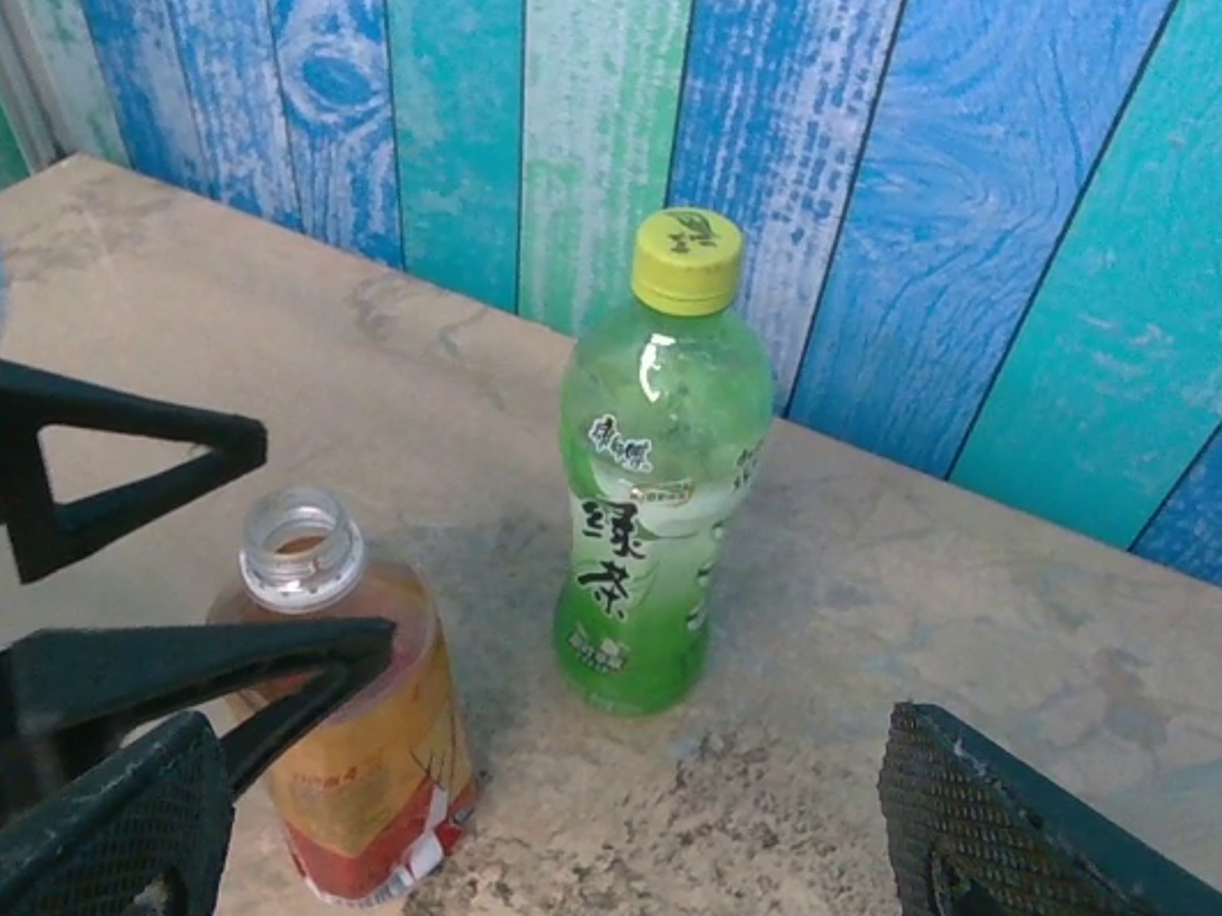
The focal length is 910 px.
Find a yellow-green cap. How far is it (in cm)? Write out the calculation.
Pixel: (686, 256)
Opposite edges: (688, 208), (688, 314)
Span in pixels = 314 - 208 = 106 px
Physical span ≈ 3.1 cm
Distance from the camera = focal length * physical span / span in pixels = 910 * 3.1 / 106 = 26.6 cm
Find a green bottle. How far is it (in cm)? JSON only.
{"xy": [666, 385], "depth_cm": 26.1}
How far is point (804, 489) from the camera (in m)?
0.477
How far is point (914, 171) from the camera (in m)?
0.415
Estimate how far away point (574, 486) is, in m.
0.307
